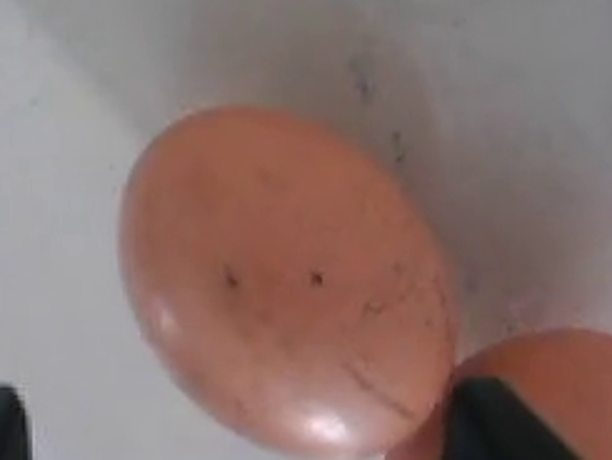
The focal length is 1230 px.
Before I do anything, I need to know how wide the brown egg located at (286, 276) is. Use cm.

I'd estimate 4cm.

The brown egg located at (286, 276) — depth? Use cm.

I'd estimate 15cm.

